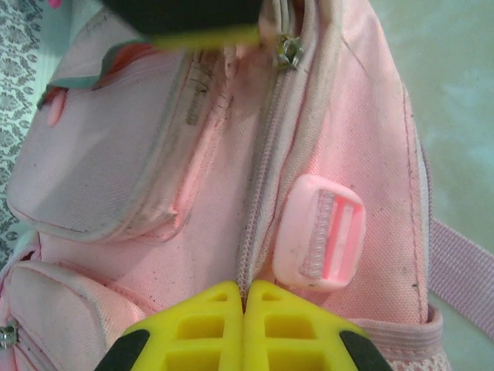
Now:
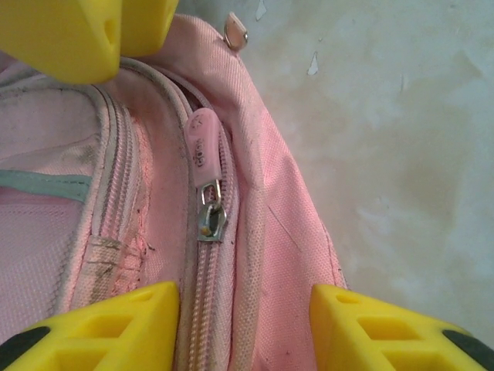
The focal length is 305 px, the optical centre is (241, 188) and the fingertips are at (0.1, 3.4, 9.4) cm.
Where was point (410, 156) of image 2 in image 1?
out of view
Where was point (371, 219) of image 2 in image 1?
[457, 93]
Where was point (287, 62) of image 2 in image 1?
out of view
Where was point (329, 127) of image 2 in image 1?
[423, 8]
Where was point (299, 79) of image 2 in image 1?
out of view
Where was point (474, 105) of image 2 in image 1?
out of view
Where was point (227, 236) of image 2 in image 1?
[302, 65]
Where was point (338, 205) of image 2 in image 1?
[422, 84]
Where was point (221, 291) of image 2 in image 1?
[291, 102]
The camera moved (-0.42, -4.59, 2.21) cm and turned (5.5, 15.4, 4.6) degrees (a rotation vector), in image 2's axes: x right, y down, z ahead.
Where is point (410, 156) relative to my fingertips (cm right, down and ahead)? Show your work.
In image 1: out of view, so can't triangulate
Depth ≈ 12.5 cm
Right of the camera = (x − centre x) × depth / focal length = (410 − 241) × 12.5 / 305 = 6.9 cm
Down from the camera = (y − centre y) × depth / focal length = (156 − 188) × 12.5 / 305 = -1.3 cm
From the fingertips = (right, down, depth) − fingertips = (6.9, -1.3, 12.5) − (0.1, 3.4, 9.4) = (6.8, -4.7, 3.1) cm
Is that point where the fingertips would close? no
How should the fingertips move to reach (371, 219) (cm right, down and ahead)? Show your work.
In image 1: (457, 93)
Lens distortion: small
With the camera's turn undone = (457, 93) rotated by (-5.5, -15.4, -4.6) degrees = (342, 123)
Parallax in y = 123 − 219 = -96 px
Pixels from centre = 123 − 188 = -65 px
Depth = (focal length × move down − pixels from centre × move ahead) / parallax = (305 × (-4.59) − (-65) × 2.21) / (-96) = (-1399.95 − (-143.65)) / (-96) = -1256.3 / (-96) = 13.1 cm
Right of the camera = (x − centre x) × depth / focal length = (371 − 241) × 13.1 / 305 = 5.6 cm
Down from the camera = (y − centre y) × depth / focal length = (219 − 188) × 13.1 / 305 = 1.3 cm
From the fingertips = (right, down, depth) − fingertips = (5.6, 1.3, 13.1) − (0.1, 3.4, 9.4) = (5.5, -2.1, 3.7) cm
Is that point where the fingertips would close? no
